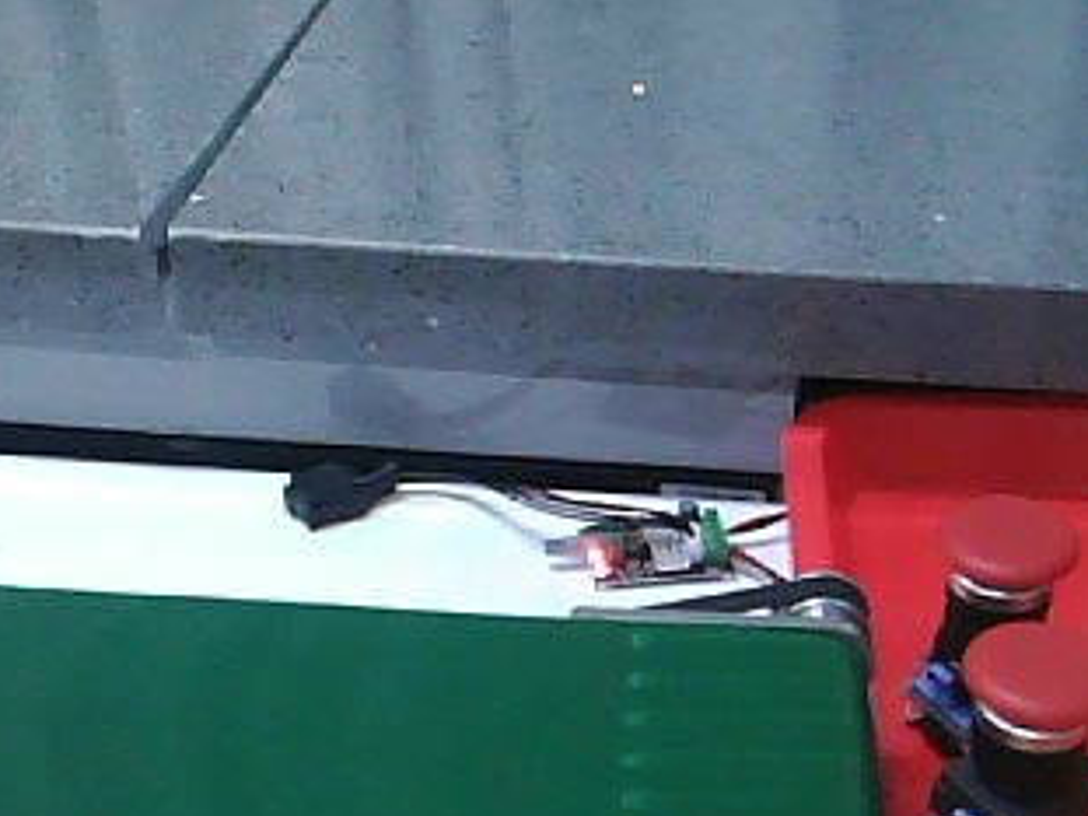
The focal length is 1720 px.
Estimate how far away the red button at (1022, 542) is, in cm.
45.3
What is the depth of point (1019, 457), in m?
0.603
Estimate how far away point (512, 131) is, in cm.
65.9
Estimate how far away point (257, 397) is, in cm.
63.1
